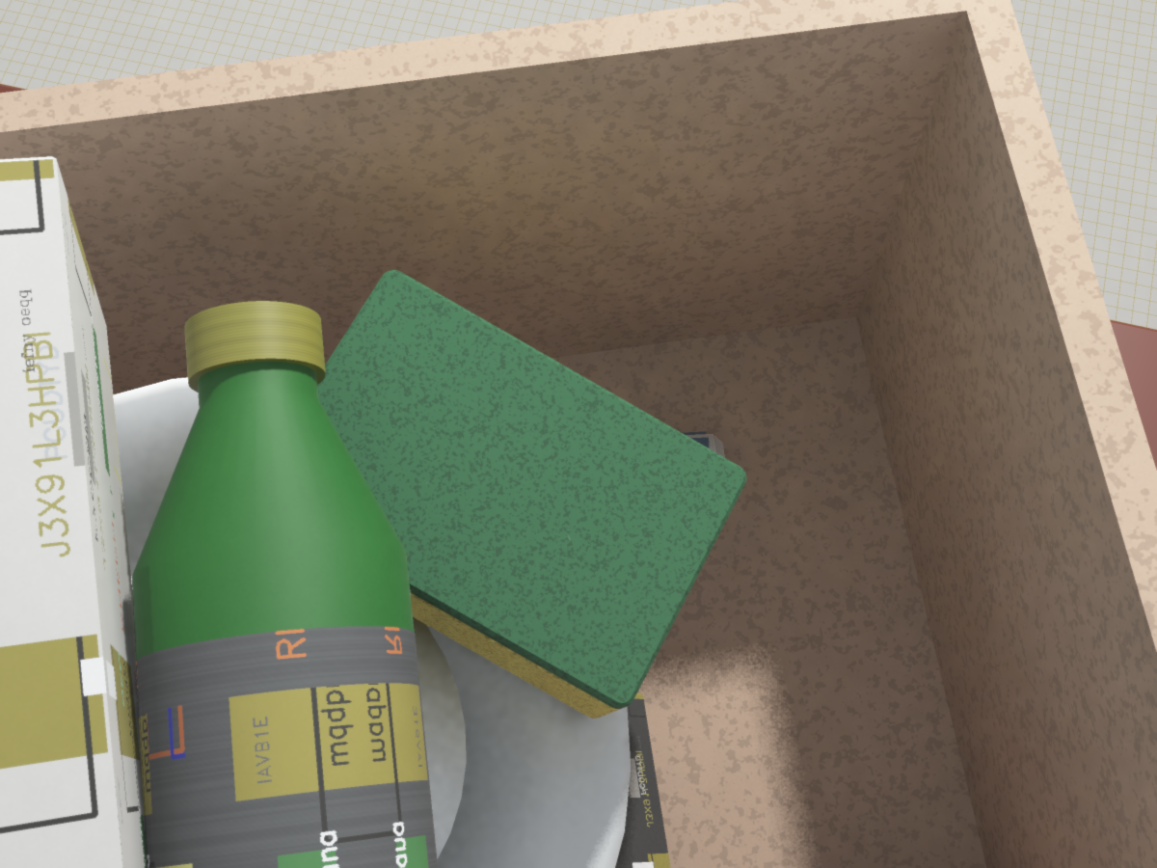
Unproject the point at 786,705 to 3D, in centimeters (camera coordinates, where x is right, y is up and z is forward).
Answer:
(6.6, -8.6, 46.2)

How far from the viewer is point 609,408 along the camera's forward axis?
358 mm

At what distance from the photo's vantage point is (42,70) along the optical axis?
1569 millimetres

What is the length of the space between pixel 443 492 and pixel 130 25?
1.402 metres

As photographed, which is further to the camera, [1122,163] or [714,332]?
[1122,163]

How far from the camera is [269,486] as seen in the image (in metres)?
0.295

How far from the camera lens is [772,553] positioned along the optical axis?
48.1 cm

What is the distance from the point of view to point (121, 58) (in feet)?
5.163

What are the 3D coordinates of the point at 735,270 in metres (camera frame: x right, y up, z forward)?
(0.050, 0.052, 0.467)

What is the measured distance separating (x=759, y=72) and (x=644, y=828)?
0.701 ft

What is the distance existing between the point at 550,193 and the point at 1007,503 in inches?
5.89

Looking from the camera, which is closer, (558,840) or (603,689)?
(603,689)

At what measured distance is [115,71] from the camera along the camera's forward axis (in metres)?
1.567

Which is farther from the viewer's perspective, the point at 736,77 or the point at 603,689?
the point at 736,77

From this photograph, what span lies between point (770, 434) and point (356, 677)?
24.1cm

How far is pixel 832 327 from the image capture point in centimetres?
51.1

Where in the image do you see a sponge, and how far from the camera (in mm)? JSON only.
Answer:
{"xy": [524, 495], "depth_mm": 349}

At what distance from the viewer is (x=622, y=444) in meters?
0.356
